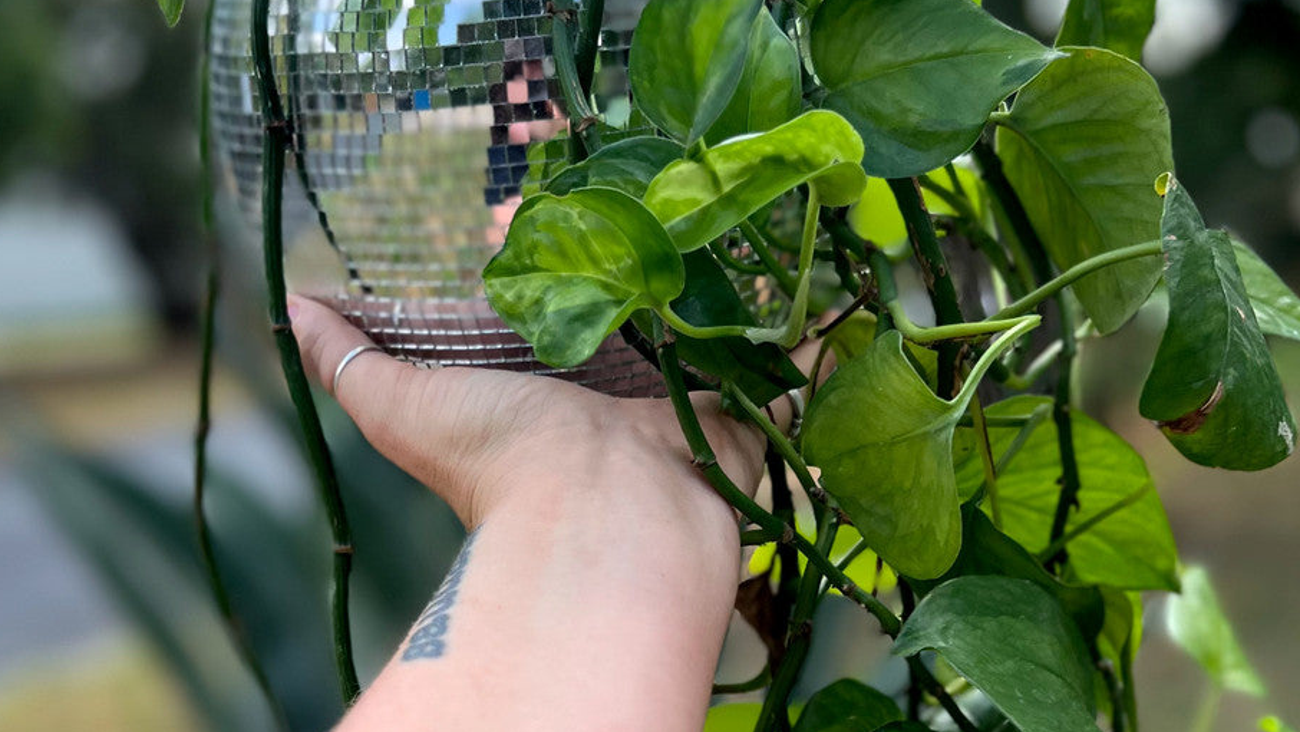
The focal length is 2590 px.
the plant stem seen at (203, 406) to the heart-shaped leaf seen at (1092, 170) straight line (inches): 13.3
the heart-shaped leaf seen at (1092, 170) depth (from camera) (inches): 34.2
the plant stem seen at (203, 406) distance to camera (inches): 38.0
